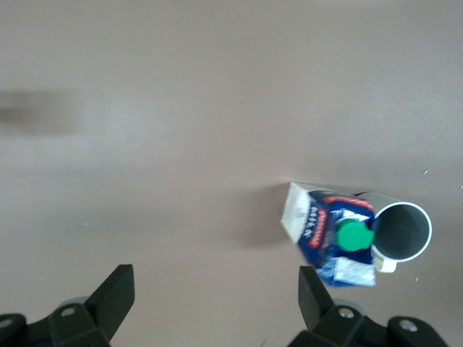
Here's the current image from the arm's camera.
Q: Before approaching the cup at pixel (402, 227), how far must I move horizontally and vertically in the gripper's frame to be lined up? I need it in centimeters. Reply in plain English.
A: In the gripper's own frame, pointing the fingers straight at the cup at pixel (402, 227) calls for a shift of 26.7 cm to the right and 3.8 cm down.
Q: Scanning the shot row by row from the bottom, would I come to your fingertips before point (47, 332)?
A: No.
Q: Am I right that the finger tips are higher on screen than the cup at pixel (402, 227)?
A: No.
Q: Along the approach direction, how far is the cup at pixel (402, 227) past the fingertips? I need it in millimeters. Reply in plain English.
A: The remaining forward travel before the fingers are even with the cup at pixel (402, 227) is 258 mm.
